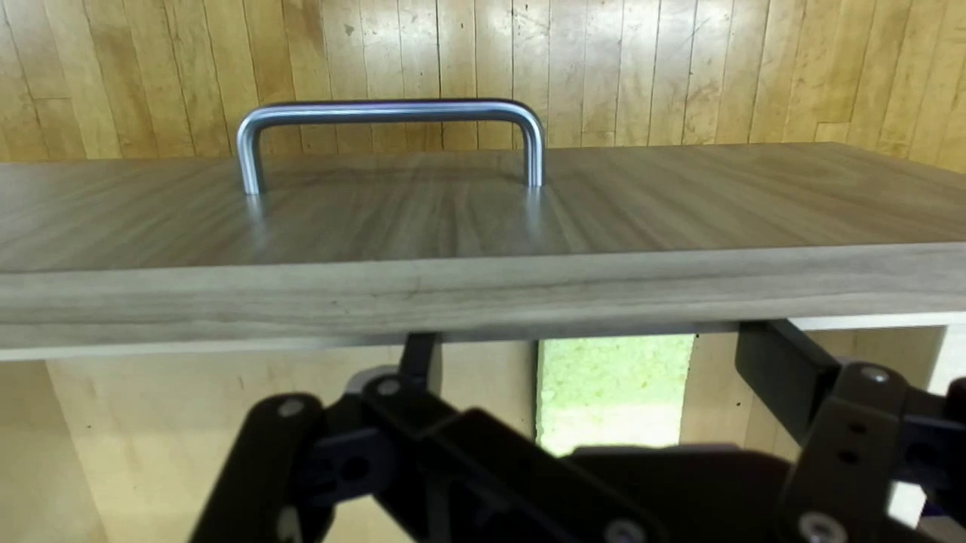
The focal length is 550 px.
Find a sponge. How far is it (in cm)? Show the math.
Location: (615, 393)
Edges: (536, 397), (684, 391)
Size in pixels = √((684 − 536)² + (397 − 391)²) = 148 px
Actual size ≈ 6.8 cm
Distance = focal length × actual size / size in pixels = 550 × 6.8 / 148 = 25.3 cm
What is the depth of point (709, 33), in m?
0.879
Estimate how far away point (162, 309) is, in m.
0.140
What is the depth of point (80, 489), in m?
0.274
